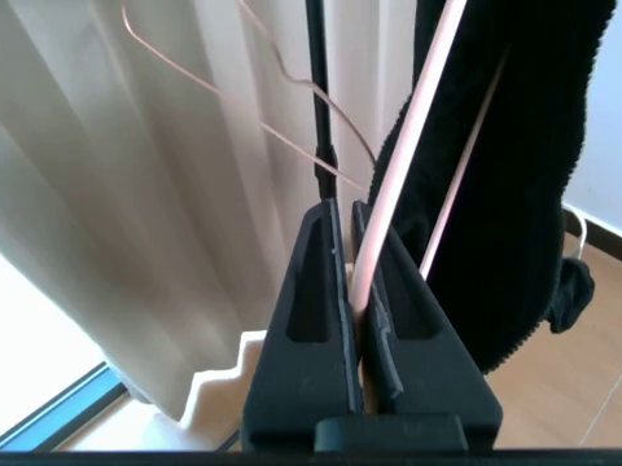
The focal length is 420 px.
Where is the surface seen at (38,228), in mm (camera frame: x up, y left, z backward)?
(7, 397, -608)

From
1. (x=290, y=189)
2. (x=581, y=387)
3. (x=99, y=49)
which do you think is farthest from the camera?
(x=581, y=387)

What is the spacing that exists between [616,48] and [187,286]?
126.2 cm

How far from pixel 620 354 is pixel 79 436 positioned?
160.2 cm

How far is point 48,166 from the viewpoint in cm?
57.1

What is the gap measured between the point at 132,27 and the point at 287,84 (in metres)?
0.28

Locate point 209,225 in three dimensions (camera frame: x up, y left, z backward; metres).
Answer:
(0.014, 0.201, -0.830)

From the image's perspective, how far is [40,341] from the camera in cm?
104.3

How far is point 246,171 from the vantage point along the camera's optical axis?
812mm

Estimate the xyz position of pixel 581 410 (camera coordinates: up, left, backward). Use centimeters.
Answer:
(-49.0, -74.2, -113.5)

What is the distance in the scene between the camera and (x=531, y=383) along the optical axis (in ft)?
3.93

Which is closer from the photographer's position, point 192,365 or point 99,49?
point 99,49

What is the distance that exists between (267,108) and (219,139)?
102 mm

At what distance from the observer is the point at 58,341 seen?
1080 mm

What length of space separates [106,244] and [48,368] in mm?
647

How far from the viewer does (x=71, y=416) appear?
1179 mm

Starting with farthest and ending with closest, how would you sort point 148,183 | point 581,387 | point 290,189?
point 581,387
point 290,189
point 148,183

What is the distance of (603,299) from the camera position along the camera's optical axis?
1.36m

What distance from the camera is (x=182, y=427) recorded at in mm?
1179

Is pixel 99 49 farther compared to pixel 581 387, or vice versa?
pixel 581 387

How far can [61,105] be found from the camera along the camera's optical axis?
541 mm

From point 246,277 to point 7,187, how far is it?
0.55m

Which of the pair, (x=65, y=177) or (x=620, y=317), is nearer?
(x=65, y=177)
